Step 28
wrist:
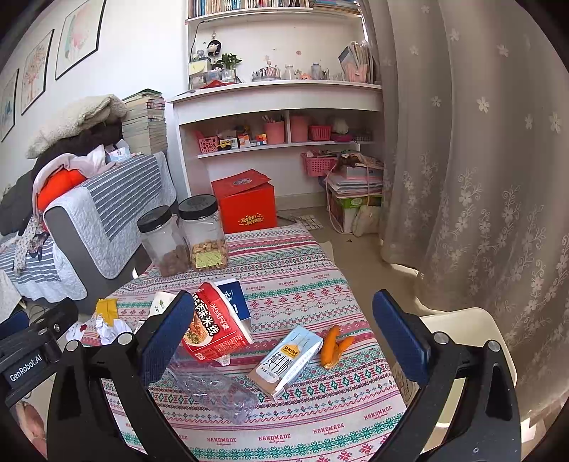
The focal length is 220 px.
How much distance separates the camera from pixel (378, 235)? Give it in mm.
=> roughly 1069 mm
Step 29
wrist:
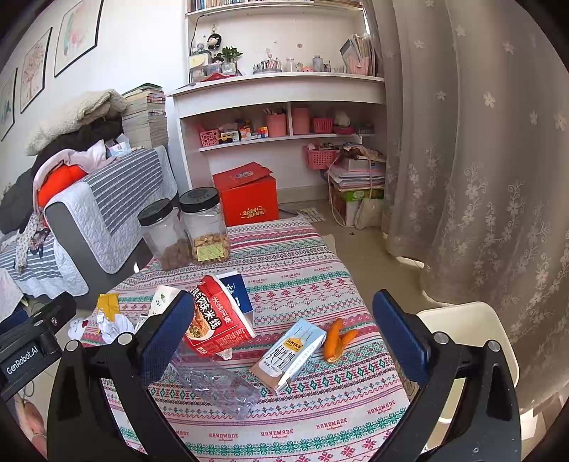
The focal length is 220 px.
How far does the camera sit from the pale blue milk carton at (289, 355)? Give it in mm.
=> roughly 269 mm
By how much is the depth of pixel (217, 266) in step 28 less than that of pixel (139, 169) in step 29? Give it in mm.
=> 241 mm
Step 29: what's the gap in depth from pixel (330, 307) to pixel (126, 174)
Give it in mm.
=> roughly 287 mm
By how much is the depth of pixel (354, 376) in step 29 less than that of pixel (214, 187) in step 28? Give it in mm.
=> 803 mm
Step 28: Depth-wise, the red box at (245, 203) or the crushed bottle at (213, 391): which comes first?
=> the crushed bottle
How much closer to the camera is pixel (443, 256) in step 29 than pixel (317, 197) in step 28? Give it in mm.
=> 882 mm
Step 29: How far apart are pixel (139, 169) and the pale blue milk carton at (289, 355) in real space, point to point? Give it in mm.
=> roughly 892 mm
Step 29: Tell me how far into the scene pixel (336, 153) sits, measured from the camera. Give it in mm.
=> roughly 1100 mm
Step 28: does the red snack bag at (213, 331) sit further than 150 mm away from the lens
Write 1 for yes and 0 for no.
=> 1
